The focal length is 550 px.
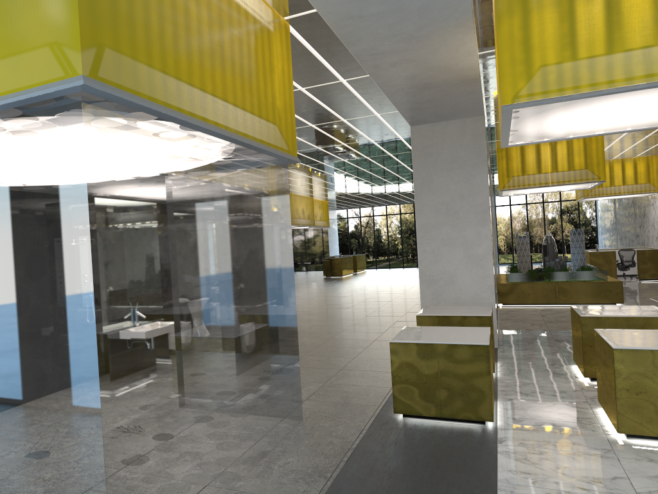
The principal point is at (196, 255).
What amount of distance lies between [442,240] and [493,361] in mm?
3930

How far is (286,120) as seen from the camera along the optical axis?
7.90 metres

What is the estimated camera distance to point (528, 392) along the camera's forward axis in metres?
8.98

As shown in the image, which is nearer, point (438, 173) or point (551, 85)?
point (551, 85)

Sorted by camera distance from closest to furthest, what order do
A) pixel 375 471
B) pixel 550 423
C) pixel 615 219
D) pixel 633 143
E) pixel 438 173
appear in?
1. pixel 375 471
2. pixel 550 423
3. pixel 438 173
4. pixel 633 143
5. pixel 615 219

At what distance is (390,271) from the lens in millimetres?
46928

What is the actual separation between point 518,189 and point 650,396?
14406mm

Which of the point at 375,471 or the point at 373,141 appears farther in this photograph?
the point at 373,141

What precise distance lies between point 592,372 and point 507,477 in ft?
15.7

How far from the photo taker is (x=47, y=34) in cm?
412

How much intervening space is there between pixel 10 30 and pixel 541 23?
6002 millimetres

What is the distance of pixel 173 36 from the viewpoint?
5166 mm

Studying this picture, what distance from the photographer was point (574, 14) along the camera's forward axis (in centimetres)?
629

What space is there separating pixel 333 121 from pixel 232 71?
929cm

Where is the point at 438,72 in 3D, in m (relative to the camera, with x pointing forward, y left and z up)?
(9.13, -4.05, 3.04)

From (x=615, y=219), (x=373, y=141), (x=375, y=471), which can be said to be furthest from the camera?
(x=615, y=219)

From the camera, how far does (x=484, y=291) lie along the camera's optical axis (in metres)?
12.7

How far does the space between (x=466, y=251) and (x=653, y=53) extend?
738 centimetres

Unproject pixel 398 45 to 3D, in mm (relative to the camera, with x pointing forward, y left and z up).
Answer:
(7762, -2884, 2970)

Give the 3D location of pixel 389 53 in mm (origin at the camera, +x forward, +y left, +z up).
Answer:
(8061, -2862, 2971)

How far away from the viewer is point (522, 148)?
1902cm

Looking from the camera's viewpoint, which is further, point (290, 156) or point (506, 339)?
point (506, 339)

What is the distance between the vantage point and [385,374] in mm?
10785
